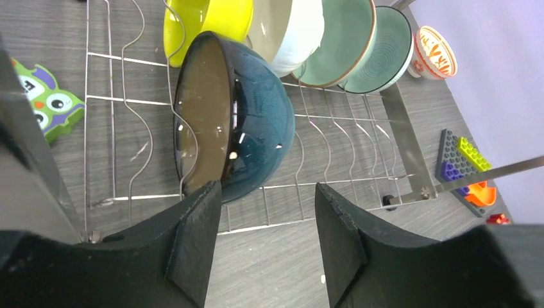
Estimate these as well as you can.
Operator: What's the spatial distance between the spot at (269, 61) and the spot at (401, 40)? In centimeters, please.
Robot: 18.9
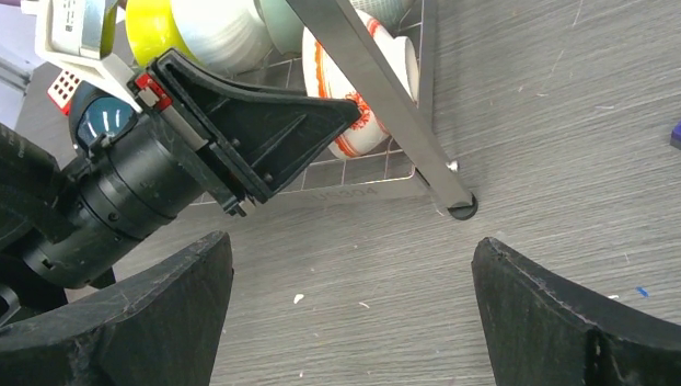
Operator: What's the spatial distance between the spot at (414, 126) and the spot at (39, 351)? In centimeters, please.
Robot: 22.6
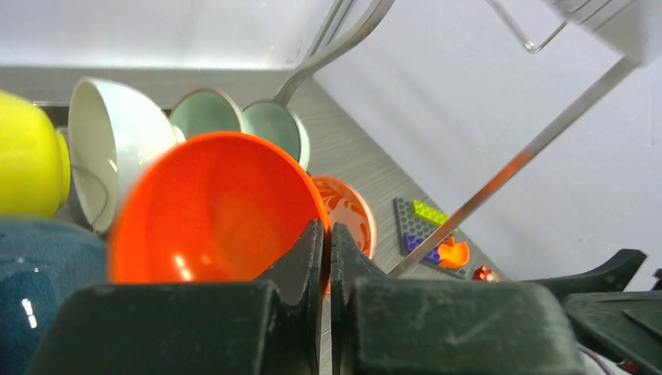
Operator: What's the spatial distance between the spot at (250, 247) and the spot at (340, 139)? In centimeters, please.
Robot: 49.8
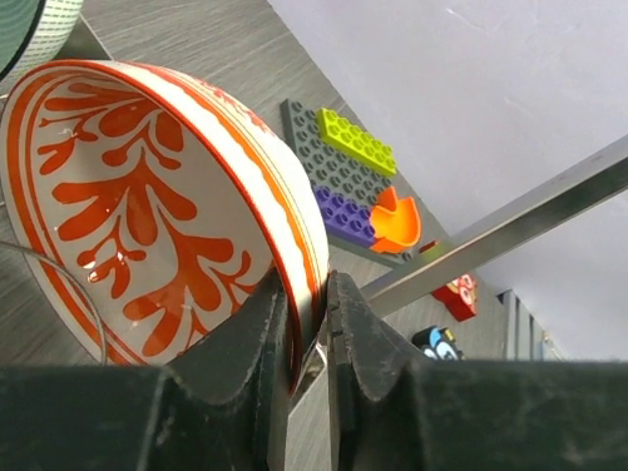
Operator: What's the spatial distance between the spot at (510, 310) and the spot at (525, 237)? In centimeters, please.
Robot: 48.2
